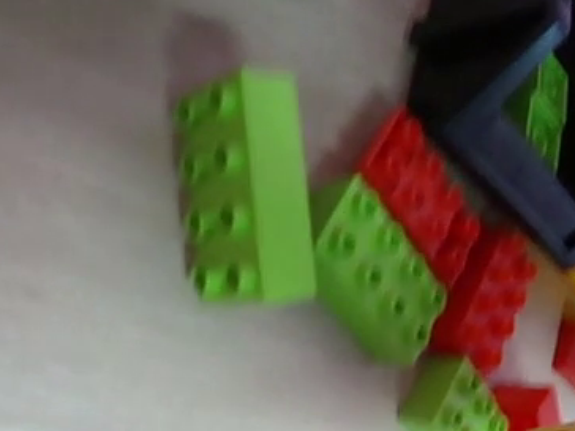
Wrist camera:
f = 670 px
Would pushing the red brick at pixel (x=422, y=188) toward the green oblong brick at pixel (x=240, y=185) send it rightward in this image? No.
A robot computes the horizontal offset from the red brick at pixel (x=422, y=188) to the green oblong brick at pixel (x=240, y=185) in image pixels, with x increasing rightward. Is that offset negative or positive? Negative.
